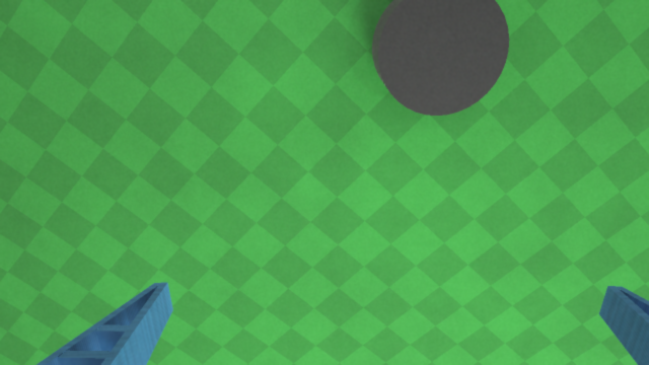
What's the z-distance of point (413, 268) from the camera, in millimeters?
210
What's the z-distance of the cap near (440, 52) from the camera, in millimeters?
146
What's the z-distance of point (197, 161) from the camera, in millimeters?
188
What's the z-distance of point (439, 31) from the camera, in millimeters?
143
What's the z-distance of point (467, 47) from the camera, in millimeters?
145
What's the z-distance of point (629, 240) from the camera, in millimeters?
202
